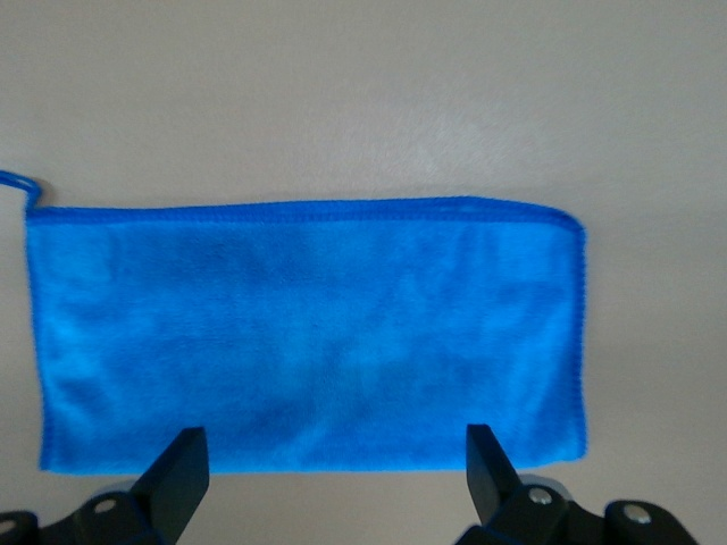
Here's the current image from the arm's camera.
<question>Tell me how far into the scene the towel at x=308, y=329 sits, measured from the camera. Round it.</question>
<answer>24 centimeters</answer>
<question>Quick one: depth of point x=390, y=93? Round it.</question>
<answer>22 centimeters</answer>
<question>depth from camera for point x=130, y=199
Round it.</question>
<answer>23 centimeters</answer>
<question>Is it more than 60 centimeters from the camera to point x=268, y=366? Answer yes or no.</question>
<answer>no</answer>
<question>What's the distance from my viewpoint to point x=19, y=236? Round it.</question>
<answer>23 centimeters</answer>
<question>What's the z-distance of point x=284, y=161 from the camera? Round it.</question>
<answer>23 centimeters</answer>
<question>What is the distance between the camera and point x=612, y=233? Round it.</question>
<answer>23 centimeters</answer>
<question>Find the distance between point x=390, y=93 and the towel at x=308, y=329. Round it.</question>
<answer>13 centimeters</answer>
